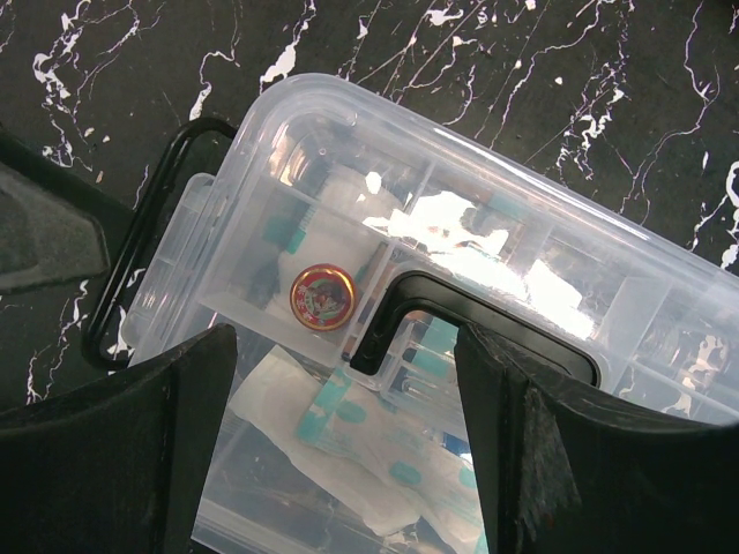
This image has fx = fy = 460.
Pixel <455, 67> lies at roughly 27.4 cm from the camera.
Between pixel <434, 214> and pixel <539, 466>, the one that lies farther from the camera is pixel <434, 214>.
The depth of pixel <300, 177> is 15.3 cm.
